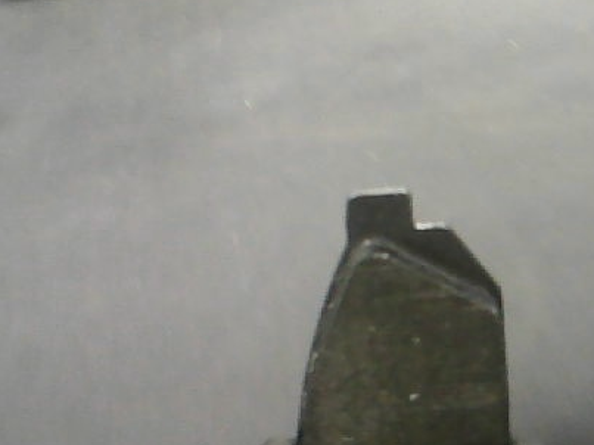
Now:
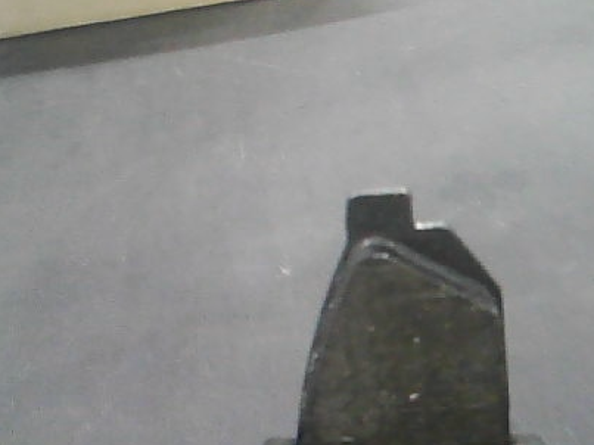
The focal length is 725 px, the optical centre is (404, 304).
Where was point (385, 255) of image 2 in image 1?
moved
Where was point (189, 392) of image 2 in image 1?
[160, 172]
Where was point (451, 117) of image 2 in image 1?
[367, 15]
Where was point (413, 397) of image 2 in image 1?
moved
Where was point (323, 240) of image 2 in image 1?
[261, 90]
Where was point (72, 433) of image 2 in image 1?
[80, 195]
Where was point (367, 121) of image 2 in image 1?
[303, 20]
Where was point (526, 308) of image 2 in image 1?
[398, 120]
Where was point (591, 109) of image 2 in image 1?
[472, 7]
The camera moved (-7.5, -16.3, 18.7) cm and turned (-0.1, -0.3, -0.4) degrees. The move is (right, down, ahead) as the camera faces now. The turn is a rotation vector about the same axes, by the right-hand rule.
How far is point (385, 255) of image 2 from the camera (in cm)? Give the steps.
Match in image 1: it moved, so can't triangulate
Depth ~ 11.8 cm
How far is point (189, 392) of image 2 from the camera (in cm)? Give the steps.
Match in image 1: (160, 172)
Lens distortion: small
Without the rotation = (160, 172) rotated by (0.1, 0.3, 0.4) degrees = (165, 169)
Disparity in y = 169 - 392 = -223 px
Pixels from centre = 169 - 304 = -135 px
Depth = (focal length * move down - pixels from centre * move ahead) / disparity = (725 * (-16.3) - (-135) * 18.7) / (-223) = (-11817.5 - (-2524.5)) / (-223) = -9293 / (-223) = 41.7 cm
